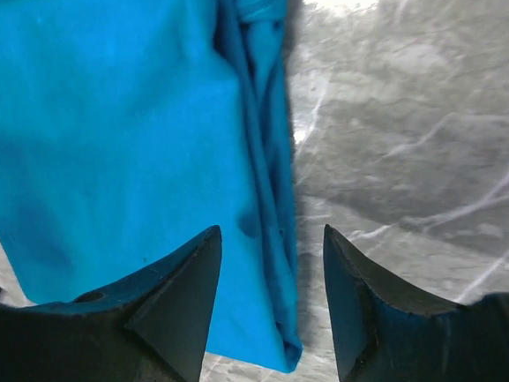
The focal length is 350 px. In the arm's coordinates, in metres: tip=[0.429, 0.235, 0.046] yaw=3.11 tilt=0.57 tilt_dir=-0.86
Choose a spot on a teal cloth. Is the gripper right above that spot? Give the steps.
Teal cloth: pixel (141, 136)
Where the gripper would land: (290, 211)
Gap right in the picture ≈ -0.069 m
Gap up in the picture ≈ 0.034 m
Picture right, in the arm's axes = (cos(yaw), sin(yaw)) = (cos(3.11), sin(3.11)) = (-1.000, 0.032)
Picture up, in the arm's axes = (-sin(yaw), cos(yaw)) = (-0.032, -1.000)
Move = gap right × picture right + gap up × picture up = -0.069 × (-1.000, 0.032) + 0.034 × (-0.032, -1.000) = (0.068, -0.036) m
Target = tip + move = (0.429, 0.235) + (0.068, -0.036) = (0.497, 0.199) m
Length of the move = √(0.068² + (-0.036)²) = 0.077 m
Lined up (within 0.02 m)? 0.077 ≥ 0.02, so no
